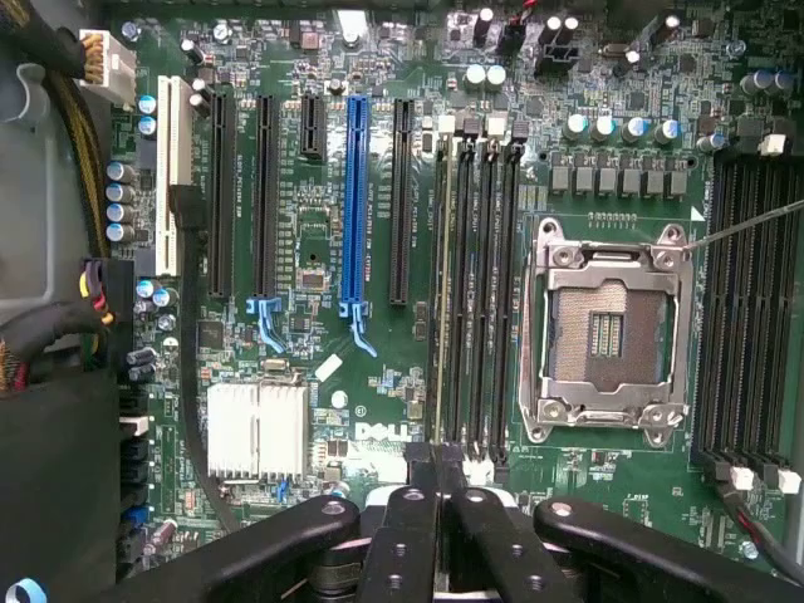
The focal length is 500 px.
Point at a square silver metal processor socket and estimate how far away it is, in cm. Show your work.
Position in the image: (604, 364)
Edges: (602, 426), (609, 243)
Span in pixels = √((609 − 602)² + (426 − 243)²) = 183 px
Actual span ≈ 8.4 cm
Depth = focal length × actual span ÷ span in pixels = 500 × 8.4 ÷ 183 = 23.0 cm
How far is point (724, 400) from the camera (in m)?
0.227
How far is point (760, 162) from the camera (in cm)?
21.6
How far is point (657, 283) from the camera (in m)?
0.221
